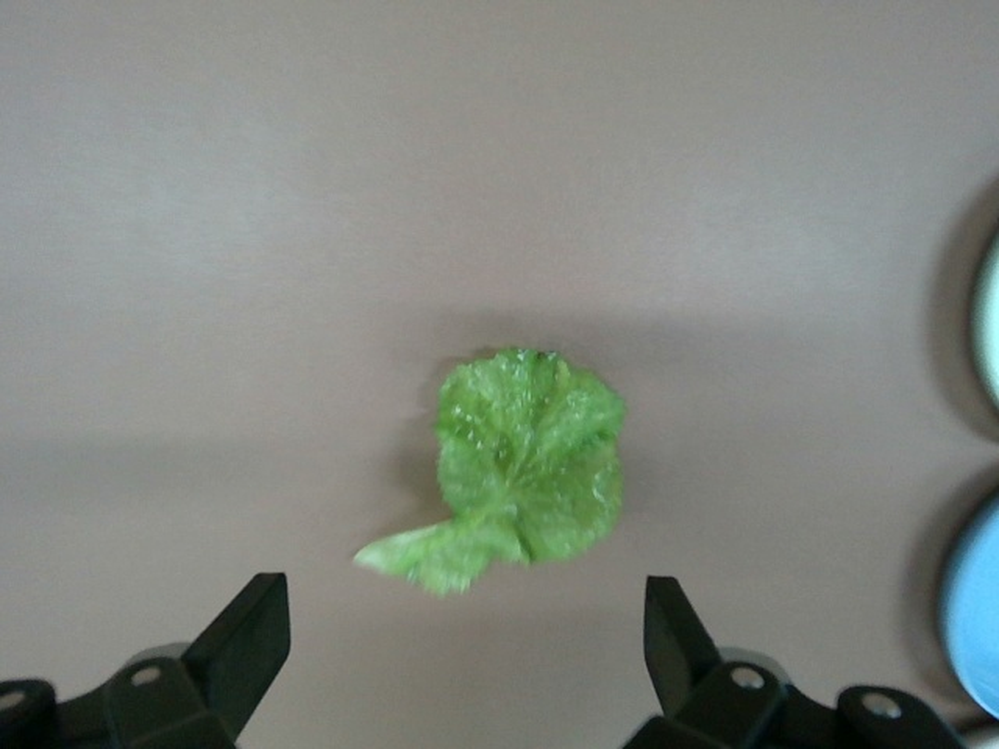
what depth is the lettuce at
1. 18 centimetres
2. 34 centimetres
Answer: 2
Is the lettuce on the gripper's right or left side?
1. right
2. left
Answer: 1
